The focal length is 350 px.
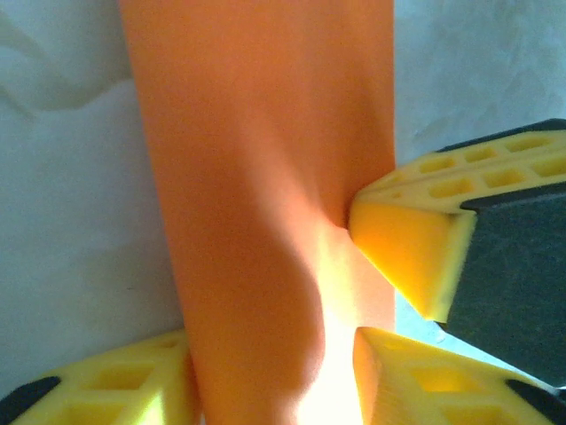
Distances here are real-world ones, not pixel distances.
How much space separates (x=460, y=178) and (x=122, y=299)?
90mm

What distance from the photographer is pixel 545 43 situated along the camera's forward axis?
167 millimetres

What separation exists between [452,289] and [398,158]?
0.05 m

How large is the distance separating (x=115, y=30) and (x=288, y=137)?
4.5cm

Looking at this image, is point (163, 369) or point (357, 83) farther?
point (357, 83)

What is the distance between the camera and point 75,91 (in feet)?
0.22

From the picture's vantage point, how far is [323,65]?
0.10 meters

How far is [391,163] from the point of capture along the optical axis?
120mm

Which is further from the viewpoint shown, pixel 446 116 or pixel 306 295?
pixel 446 116

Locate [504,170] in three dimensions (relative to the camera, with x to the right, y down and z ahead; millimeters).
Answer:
(56, -11, 89)

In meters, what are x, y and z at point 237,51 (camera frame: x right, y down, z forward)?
(-0.010, -0.036, 0.079)

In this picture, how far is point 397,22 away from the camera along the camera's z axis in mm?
111

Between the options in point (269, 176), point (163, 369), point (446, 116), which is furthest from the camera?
point (446, 116)

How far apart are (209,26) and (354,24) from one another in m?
0.05

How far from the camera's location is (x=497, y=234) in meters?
0.08

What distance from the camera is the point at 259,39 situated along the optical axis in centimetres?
8.2

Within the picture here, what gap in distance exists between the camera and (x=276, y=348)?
99 mm

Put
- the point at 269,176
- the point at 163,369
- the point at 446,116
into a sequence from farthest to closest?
the point at 446,116 → the point at 269,176 → the point at 163,369

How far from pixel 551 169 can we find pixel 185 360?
98mm

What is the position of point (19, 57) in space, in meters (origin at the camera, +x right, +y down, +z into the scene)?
(-0.047, -0.027, 0.061)

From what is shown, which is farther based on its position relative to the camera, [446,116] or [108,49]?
[446,116]

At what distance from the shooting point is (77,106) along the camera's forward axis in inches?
2.63
